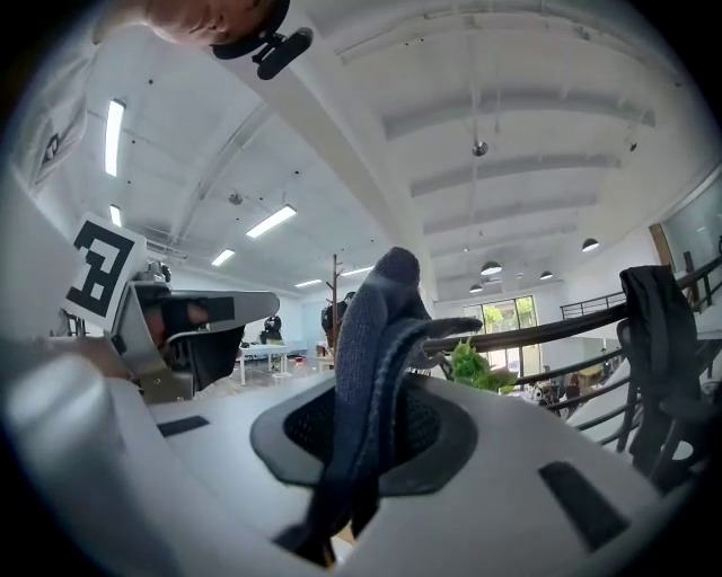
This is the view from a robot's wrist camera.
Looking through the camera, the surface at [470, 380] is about 38.9 centimetres away.
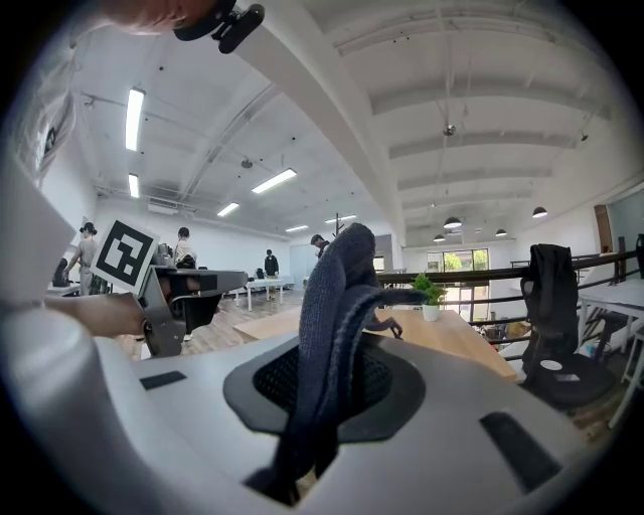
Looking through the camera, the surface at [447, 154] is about 258.0 centimetres away.
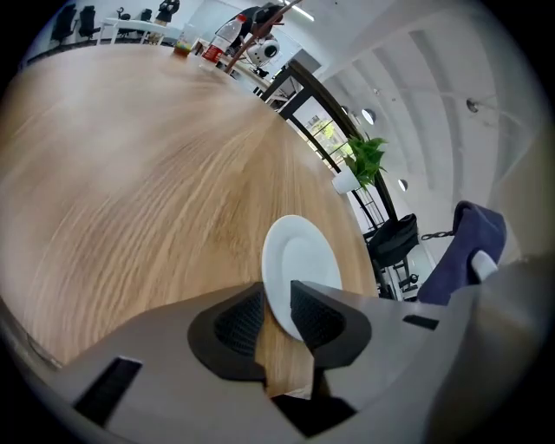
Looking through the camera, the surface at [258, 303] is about 8.9 centimetres away.
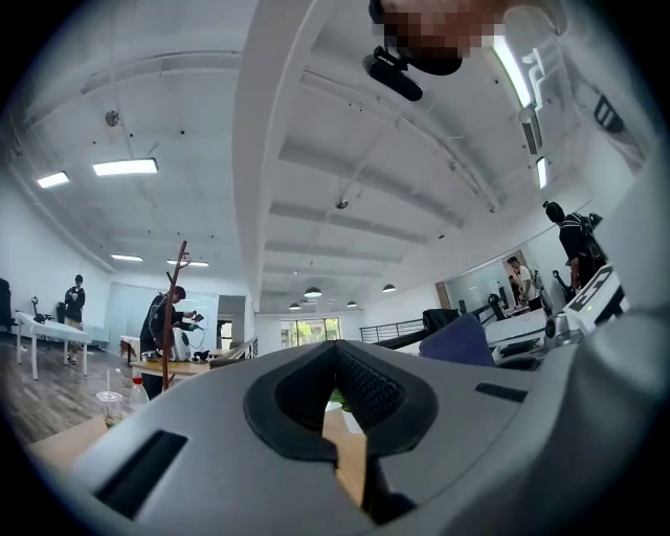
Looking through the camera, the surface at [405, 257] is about 635.1 centimetres away.
